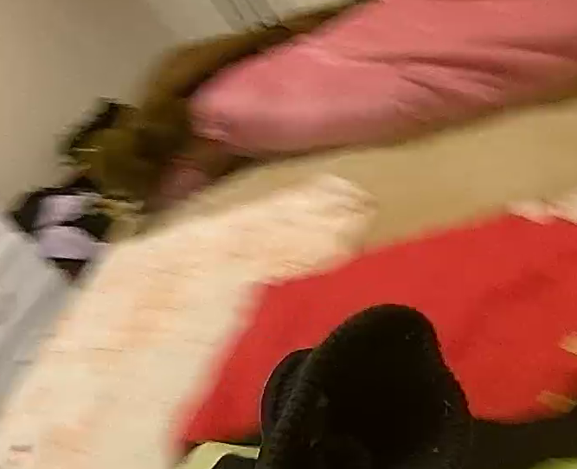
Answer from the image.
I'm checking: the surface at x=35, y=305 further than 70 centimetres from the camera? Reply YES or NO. YES
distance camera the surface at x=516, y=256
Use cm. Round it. Its depth is about 40 centimetres.
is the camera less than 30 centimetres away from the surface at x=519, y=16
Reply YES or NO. NO
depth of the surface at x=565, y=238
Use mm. Roughly 381 millimetres.
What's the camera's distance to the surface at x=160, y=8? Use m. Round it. Depth: 3.19 metres.
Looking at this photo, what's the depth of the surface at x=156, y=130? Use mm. About 1014 millimetres.
